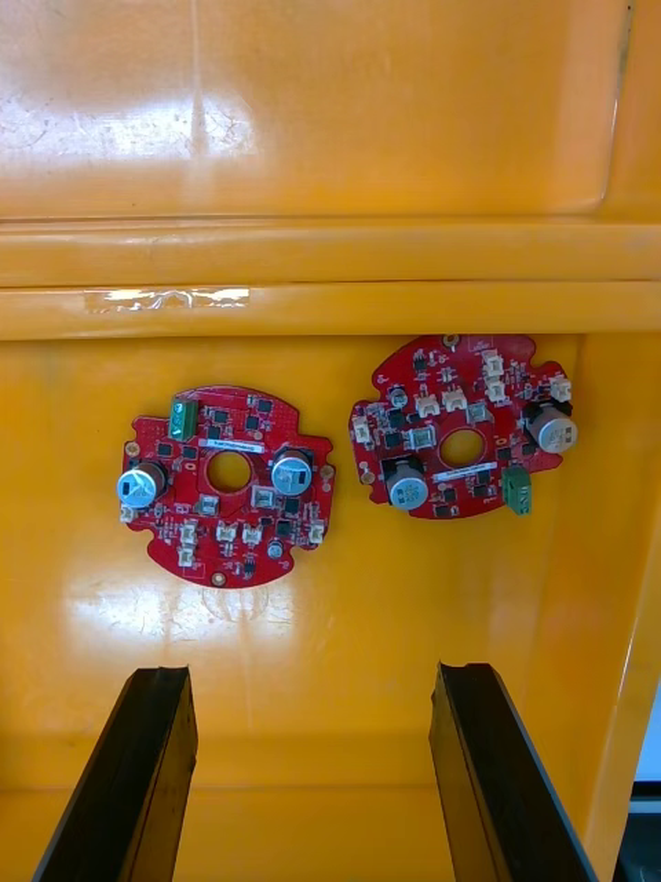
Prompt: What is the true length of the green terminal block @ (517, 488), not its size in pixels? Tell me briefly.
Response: It's about 0.02 m long.

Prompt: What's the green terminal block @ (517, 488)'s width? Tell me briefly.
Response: Maybe 0.01 m.

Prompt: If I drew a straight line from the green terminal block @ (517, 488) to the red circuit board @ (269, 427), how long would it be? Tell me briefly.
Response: I get 0.11 m.

